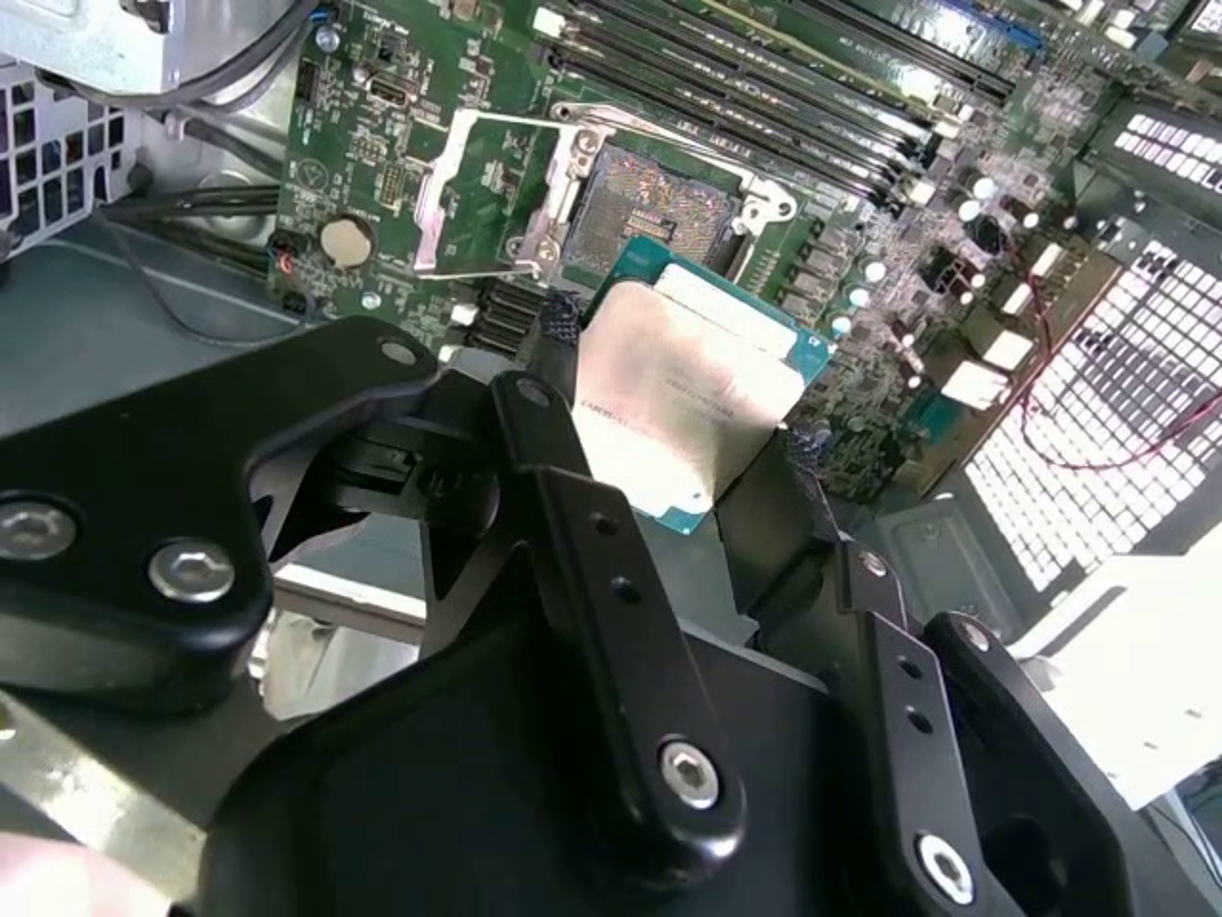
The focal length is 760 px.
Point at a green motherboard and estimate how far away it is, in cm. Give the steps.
Position in the image: (854, 157)
Edge pixels: (334, 31), (1005, 270)
Apparent span = sqrt((1005 - 334)^2 + (270 - 31)^2) = 712 px
True span: about 27.4 cm
Distance = focal length * true span / apparent span = 760 * 27.4 / 712 = 29.2 cm
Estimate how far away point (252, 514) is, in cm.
7.0
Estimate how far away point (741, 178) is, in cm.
29.4
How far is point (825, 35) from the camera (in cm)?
26.3
